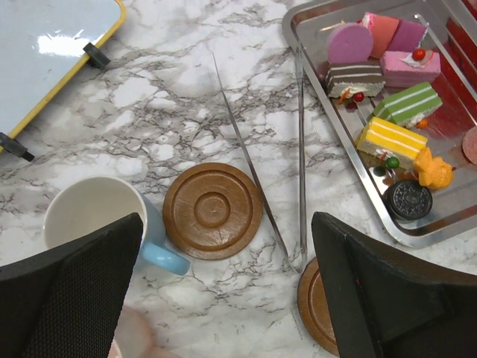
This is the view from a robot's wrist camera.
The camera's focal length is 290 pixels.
Input: Report the vector from the camera to the blue cup as three numbers in cm, with axes x forward, y right, z up.
Output: 26.4, -13.4, -1.7
Input: Locate the round pink cake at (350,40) in 3D relative to the camera. Output x, y, z in cm, where the axes are x forward, y right, z up.
Output: 34.6, 13.1, 17.0
